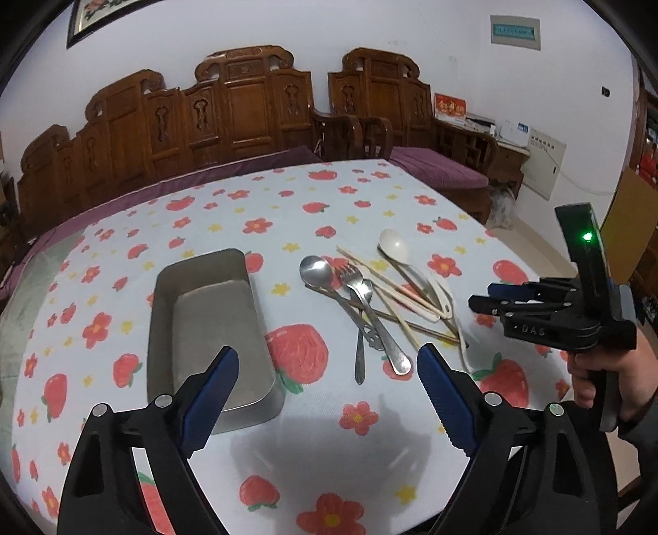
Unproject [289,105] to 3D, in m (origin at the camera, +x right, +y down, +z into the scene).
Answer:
(-0.204, -0.915, 1.089)

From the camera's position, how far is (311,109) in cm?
113.0

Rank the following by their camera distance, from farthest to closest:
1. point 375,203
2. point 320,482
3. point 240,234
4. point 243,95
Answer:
point 243,95 > point 375,203 > point 240,234 > point 320,482

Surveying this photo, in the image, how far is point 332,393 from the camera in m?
0.23

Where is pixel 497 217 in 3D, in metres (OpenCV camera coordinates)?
(1.187, -0.436, 1.453)

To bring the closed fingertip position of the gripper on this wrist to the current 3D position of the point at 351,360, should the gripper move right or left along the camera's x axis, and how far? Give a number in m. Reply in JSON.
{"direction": "right", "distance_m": 0.024}

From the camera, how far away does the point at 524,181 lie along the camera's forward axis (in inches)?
50.24

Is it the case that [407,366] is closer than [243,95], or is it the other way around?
[407,366]

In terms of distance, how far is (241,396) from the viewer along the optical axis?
0.724 ft

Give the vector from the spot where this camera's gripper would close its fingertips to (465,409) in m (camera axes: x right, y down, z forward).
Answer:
(0.045, 0.008, -0.064)

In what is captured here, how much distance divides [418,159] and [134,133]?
1498 millimetres

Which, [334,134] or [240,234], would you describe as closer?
[240,234]

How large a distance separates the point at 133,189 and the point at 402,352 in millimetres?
1458

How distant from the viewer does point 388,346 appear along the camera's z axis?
0.871ft

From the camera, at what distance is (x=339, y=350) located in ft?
0.88

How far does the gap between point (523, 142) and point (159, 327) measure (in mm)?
2003

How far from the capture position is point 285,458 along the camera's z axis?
0.590ft

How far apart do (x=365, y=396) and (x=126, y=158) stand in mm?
1505

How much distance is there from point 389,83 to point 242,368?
1.62 m

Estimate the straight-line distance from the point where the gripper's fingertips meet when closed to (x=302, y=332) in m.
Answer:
0.16

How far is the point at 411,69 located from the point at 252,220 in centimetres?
153.0

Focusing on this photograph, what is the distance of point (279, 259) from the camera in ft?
1.24

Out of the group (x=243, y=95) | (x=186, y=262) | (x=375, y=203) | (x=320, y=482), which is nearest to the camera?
(x=320, y=482)

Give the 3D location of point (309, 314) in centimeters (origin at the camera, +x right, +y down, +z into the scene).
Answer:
(-2.2, 4.1, 30.2)

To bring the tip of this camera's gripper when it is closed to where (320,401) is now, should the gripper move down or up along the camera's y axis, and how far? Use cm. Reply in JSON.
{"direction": "down", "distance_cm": 8.2}

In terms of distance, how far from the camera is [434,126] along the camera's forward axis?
132.4cm

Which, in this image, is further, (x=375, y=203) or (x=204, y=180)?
(x=204, y=180)
